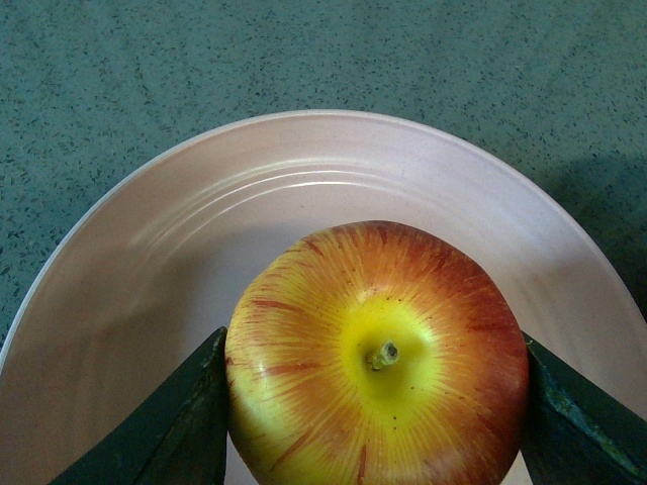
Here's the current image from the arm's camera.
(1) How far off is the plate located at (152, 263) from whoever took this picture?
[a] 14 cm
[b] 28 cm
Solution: [a] 14 cm
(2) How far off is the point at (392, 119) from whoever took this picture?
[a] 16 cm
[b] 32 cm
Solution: [a] 16 cm
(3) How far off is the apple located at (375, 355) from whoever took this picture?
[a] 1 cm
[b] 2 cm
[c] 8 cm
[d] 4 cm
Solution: [c] 8 cm
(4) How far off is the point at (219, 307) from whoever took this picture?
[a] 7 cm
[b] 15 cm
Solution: [b] 15 cm
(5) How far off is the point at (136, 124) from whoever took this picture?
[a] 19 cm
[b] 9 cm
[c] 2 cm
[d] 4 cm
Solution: [a] 19 cm
